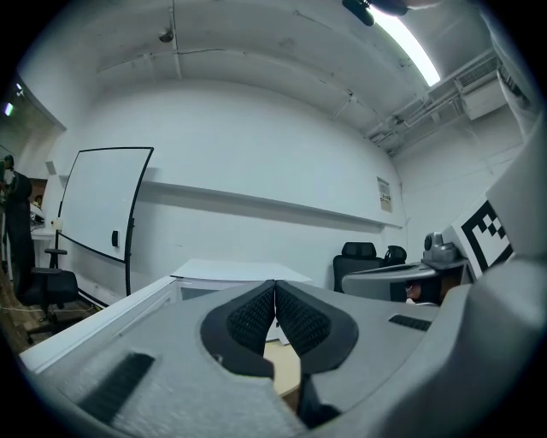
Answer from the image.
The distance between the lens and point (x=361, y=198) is 1.52m.
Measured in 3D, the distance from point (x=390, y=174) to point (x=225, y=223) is 3.06m.
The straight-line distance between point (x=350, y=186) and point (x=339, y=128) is 1.02m.
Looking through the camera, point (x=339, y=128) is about 1.68m away.
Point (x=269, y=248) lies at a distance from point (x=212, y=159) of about 0.97m.
